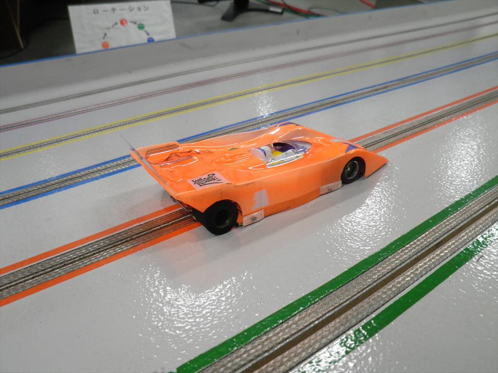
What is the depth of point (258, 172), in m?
0.27
